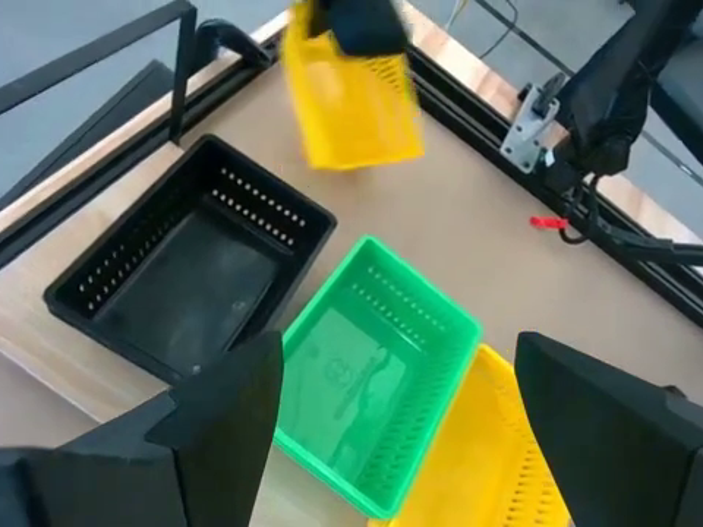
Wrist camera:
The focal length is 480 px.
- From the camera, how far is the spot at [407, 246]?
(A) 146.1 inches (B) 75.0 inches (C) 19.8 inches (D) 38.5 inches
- C
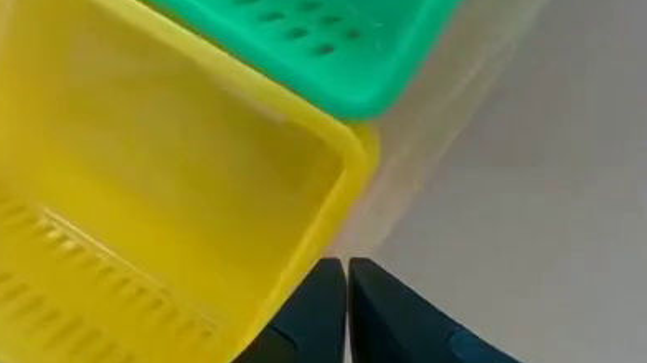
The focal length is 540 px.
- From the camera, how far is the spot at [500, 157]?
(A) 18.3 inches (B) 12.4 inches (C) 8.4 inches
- C
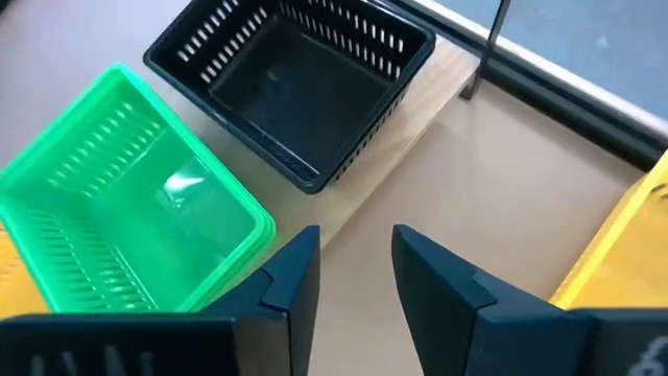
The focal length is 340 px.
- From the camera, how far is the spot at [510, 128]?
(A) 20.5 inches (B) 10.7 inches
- B
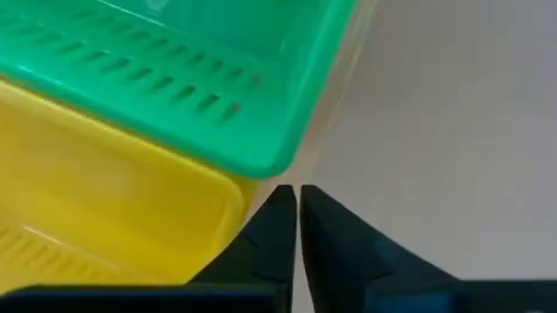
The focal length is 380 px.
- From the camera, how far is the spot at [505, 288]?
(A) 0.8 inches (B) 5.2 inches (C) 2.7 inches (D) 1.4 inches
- D
